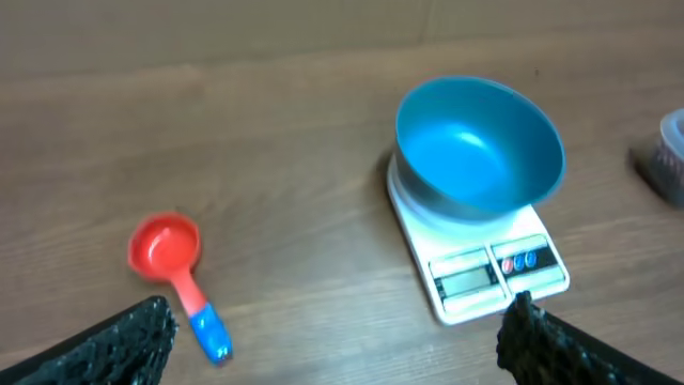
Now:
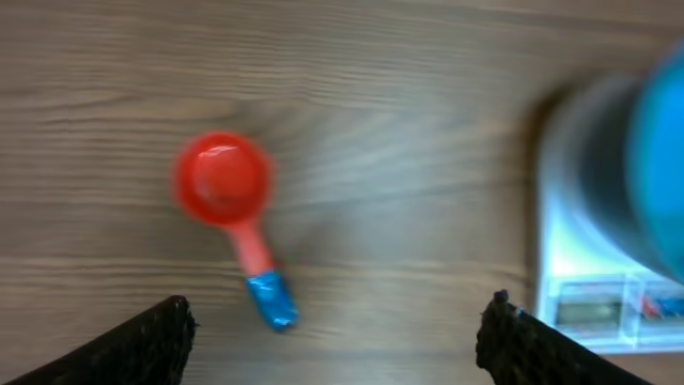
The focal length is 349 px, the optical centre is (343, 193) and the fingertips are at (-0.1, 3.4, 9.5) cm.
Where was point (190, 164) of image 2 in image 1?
[140, 241]
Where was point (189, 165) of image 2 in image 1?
[139, 241]
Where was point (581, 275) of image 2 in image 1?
[448, 253]
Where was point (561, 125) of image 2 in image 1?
[391, 166]
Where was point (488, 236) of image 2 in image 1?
[374, 251]
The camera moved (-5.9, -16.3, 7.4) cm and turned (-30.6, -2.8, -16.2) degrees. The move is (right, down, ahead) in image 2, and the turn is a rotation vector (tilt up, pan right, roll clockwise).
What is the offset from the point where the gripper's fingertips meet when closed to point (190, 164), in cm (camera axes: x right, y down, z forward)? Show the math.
In image 1: (140, 241)
Lens distortion: small
With the camera's turn undone = (140, 241) rotated by (30.6, 2.8, 16.2) degrees = (162, -15)
Disparity in y = -15 - 164 = -179 px
Pixels from centre = -15 - 193 = -208 px
Depth = (focal length * move down - pixels from centre * move ahead) / disparity = (349 * (-16.3) - (-208) * 7.4) / (-179) = (-5688.7 - (-1539.2)) / (-179) = -4149.5 / (-179) = 23.2 cm
Right of the camera = (x - centre x) * depth / focal length = (190 - 343) * 23.2 / 349 = -10.2 cm
Down from the camera = (y - centre y) * depth / focal length = (164 - 193) * 23.2 / 349 = -1.9 cm
From the fingertips = (right, down, depth) - fingertips = (-10.2, -1.9, 23.2) - (-0.1, 3.4, 9.5) = (-10.1, -5.3, 13.7) cm
Would the fingertips close on that exact spot? no
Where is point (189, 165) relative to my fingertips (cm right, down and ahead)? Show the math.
In image 1: (139, 241)
Lens distortion: small
With the camera's turn undone = (139, 241) rotated by (30.6, 2.8, 16.2) degrees = (161, -15)
Disparity in y = -15 - 165 = -180 px
Pixels from centre = -15 - 193 = -208 px
Depth = (focal length * move down - pixels from centre * move ahead) / disparity = (349 * (-16.3) - (-208) * 7.4) / (-180) = (-5688.7 - (-1539.2)) / (-180) = -4149.5 / (-180) = 23.1 cm
Right of the camera = (x - centre x) * depth / focal length = (189 - 343) * 23.1 / 349 = -10.2 cm
Down from the camera = (y - centre y) * depth / focal length = (165 - 193) * 23.1 / 349 = -1.9 cm
From the fingertips = (right, down, depth) - fingertips = (-10.2, -1.9, 23.1) - (-0.1, 3.4, 9.5) = (-10.1, -5.3, 13.6) cm
Would the fingertips close on that exact spot? no
